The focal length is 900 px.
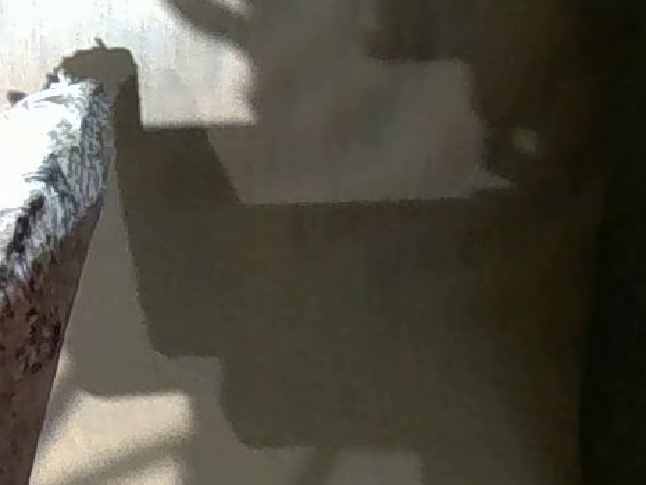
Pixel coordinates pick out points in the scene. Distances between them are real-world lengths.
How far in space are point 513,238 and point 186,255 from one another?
0.061 meters

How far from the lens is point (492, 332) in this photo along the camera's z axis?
0.587ft

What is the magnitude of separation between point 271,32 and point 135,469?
9.7 cm

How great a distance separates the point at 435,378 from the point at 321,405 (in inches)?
0.94

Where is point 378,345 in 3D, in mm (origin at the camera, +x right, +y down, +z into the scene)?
(11, 20, 179)

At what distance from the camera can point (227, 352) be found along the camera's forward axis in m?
0.178

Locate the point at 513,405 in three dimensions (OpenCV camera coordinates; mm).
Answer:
(40, 34, 188)

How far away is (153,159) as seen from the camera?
15.8 centimetres

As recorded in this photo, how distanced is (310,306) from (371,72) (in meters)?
0.048

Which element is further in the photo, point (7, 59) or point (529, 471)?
point (529, 471)

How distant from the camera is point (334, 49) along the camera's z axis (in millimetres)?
150

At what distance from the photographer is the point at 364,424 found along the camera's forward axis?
0.620 ft

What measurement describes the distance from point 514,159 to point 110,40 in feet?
0.242

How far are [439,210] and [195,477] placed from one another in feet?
0.256

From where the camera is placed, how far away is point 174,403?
18.3cm

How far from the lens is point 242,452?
19.0 centimetres

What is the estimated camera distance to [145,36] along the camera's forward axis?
0.484 ft

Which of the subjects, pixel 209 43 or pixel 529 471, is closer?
pixel 209 43

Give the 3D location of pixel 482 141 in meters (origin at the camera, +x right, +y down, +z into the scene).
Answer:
(0.029, -0.019, 0.159)

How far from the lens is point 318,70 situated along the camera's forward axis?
151 millimetres
